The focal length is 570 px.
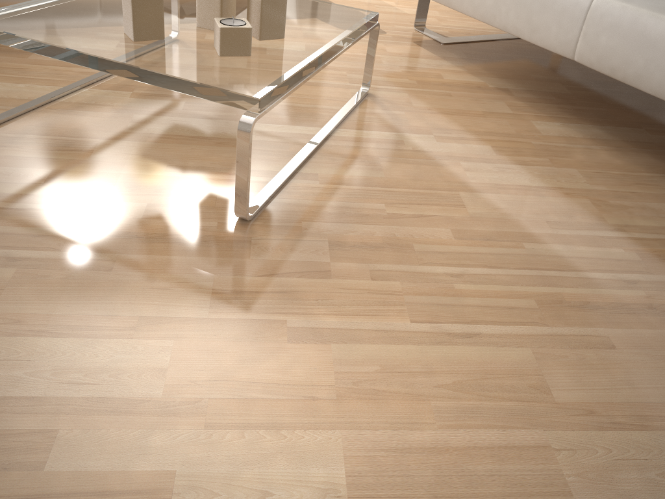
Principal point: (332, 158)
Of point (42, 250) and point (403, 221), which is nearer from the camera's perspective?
point (42, 250)

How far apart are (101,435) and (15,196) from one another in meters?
0.57

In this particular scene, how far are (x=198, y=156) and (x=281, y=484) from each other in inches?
30.3

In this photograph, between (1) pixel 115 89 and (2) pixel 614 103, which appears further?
(2) pixel 614 103

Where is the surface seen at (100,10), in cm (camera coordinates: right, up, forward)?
(-54, 35, 132)

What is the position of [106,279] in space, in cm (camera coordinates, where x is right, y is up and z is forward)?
(-36, -19, 91)

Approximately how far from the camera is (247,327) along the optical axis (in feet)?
2.80

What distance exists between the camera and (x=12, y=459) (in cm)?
65

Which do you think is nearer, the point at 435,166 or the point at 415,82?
the point at 435,166

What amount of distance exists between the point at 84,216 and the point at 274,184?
371mm

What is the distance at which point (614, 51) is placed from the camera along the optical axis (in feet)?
4.85

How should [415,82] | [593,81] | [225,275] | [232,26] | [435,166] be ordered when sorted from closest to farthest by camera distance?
1. [225,275]
2. [232,26]
3. [435,166]
4. [415,82]
5. [593,81]

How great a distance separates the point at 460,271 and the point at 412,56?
1.21 m

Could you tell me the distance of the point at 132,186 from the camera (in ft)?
3.77

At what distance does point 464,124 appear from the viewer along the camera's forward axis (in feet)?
5.26

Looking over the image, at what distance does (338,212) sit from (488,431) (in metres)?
0.51

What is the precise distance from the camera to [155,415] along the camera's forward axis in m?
0.71

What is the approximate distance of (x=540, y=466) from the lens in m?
0.71

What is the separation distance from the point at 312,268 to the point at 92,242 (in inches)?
15.1

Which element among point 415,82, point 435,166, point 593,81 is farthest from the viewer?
point 593,81

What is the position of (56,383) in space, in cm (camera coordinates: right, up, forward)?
(-36, -29, 74)

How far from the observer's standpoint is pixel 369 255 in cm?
104

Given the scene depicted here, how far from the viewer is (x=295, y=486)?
65 cm
